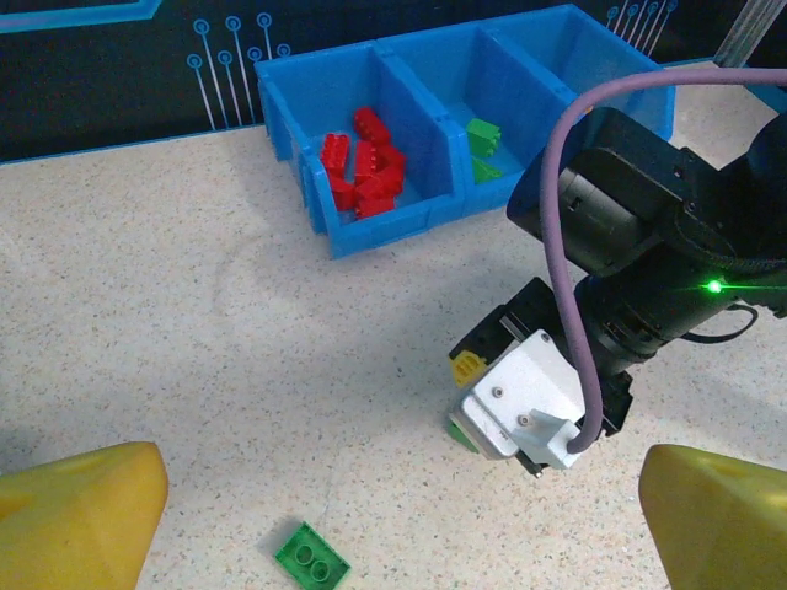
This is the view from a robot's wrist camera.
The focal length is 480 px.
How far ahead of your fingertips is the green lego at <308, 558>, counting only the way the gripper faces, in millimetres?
About 153 millimetres.
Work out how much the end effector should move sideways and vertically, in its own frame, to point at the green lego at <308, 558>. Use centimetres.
6.7 centimetres to the left, 25.7 centimetres down.
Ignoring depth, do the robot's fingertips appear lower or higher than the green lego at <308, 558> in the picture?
Higher.
